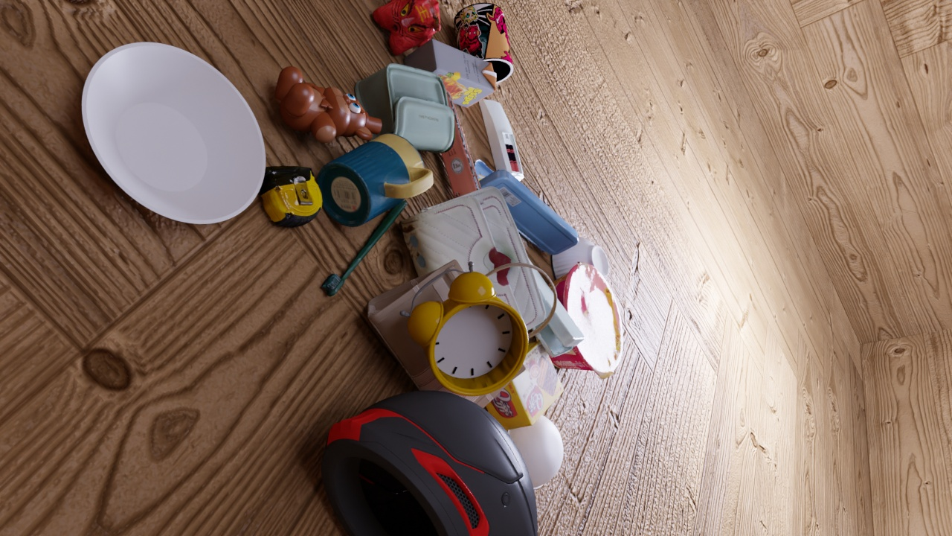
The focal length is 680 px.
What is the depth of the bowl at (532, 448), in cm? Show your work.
Edges: (519, 427), (546, 484)
Physical size ≈ 8.8 cm
Size in pixels = √((546 − 519)² + (484 − 427)²) = 63 px
Depth = focal length × physical size / size in pixels = 680 × 8.8 / 63 = 95.0 cm
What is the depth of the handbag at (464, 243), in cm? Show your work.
Edges: (462, 195), (530, 330)
Physical size ≈ 19.7 cm
Size in pixels = √((530 − 462)² + (330 − 195)²) = 151 px
Depth = focal length × physical size / size in pixels = 680 × 19.7 / 151 = 88.7 cm
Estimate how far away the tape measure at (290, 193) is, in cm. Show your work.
Edges: (259, 195), (321, 195)
Physical size ≈ 6.6 cm
Size in pixels = 321 − 259 = 62 px
Depth = focal length × physical size / size in pixels = 680 × 6.6 / 62 = 72.4 cm
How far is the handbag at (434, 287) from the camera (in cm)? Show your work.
Edges: (449, 261), (481, 407)
Physical size ≈ 17.5 cm
Size in pixels = √((481 − 449)² + (407 − 261)²) = 149 px
Depth = focal length × physical size / size in pixels = 680 × 17.5 / 149 = 79.9 cm
